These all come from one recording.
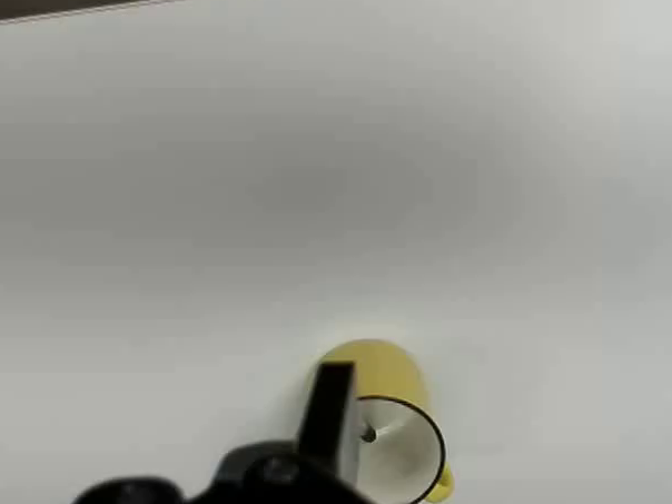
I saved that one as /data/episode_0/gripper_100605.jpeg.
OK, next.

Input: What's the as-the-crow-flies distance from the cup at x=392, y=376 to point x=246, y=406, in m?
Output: 0.124
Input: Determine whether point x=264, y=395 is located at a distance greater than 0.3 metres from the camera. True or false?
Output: True
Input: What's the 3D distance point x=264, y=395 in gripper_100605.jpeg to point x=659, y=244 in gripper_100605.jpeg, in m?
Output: 0.307
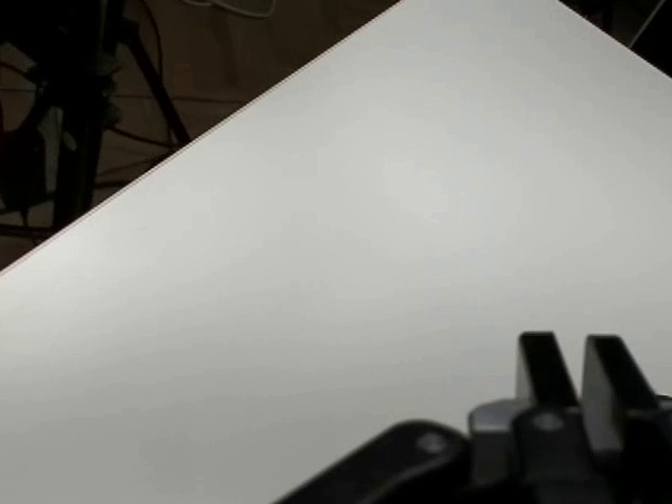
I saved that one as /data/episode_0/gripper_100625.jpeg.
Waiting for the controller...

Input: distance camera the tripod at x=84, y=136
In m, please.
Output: 0.548
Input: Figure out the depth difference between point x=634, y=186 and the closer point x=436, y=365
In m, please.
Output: 0.182
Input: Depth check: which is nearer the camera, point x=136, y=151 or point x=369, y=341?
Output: point x=369, y=341
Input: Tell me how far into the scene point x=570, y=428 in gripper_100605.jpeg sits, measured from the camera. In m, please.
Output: 0.627
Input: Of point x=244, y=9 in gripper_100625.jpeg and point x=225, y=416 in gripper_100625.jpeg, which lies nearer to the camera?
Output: point x=225, y=416 in gripper_100625.jpeg
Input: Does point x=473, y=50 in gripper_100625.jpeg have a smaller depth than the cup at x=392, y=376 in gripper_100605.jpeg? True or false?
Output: False
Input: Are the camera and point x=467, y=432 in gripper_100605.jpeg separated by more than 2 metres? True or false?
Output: False
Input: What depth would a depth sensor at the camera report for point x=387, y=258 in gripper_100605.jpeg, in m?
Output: 0.565
